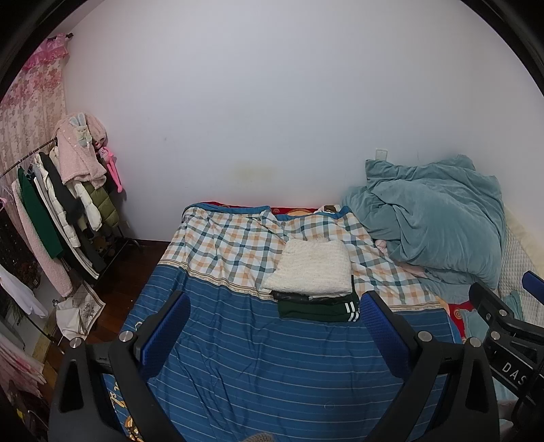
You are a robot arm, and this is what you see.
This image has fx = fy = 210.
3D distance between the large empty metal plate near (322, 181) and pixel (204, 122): no large empty metal plate in this image
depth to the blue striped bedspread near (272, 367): 59.4cm
